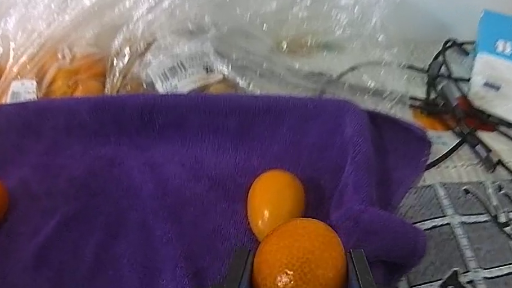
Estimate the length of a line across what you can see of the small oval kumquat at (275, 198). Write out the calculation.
True size ~ 3.4 cm
Endpoints: (246, 216), (301, 183)
Size in the image = sqrt((301 - 246)**2 + (216 - 183)**2) = 64 px
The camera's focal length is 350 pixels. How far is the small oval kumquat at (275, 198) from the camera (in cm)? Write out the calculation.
Depth = focal length * true size / size in the image = 350 * 3.4 / 64 = 18.6 cm
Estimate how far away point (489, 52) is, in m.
0.252
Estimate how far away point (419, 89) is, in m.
0.299
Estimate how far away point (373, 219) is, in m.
0.155
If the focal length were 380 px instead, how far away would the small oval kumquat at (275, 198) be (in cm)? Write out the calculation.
Depth = focal length * true size / size in the image = 380 * 3.4 / 64 = 20.2 cm
